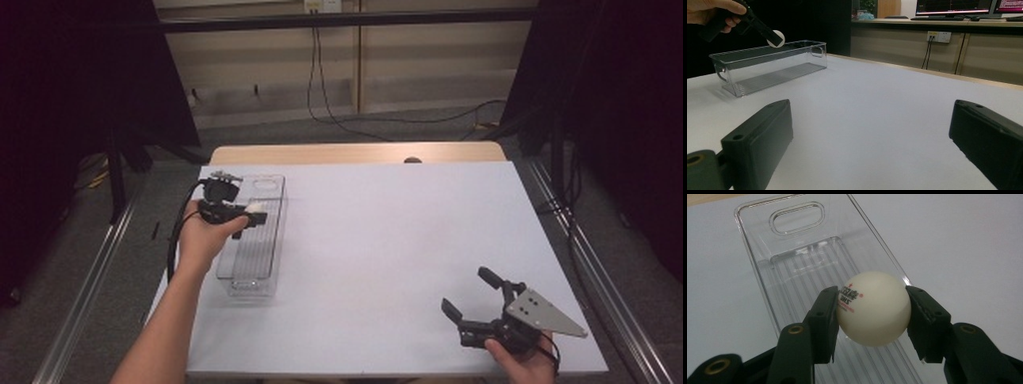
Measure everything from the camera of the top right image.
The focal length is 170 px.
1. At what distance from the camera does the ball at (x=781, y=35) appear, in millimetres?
399 millimetres
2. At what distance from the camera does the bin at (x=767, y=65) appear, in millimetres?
367 millimetres
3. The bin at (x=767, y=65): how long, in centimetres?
25.4 centimetres
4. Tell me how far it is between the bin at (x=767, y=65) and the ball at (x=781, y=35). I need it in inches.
3.3 inches
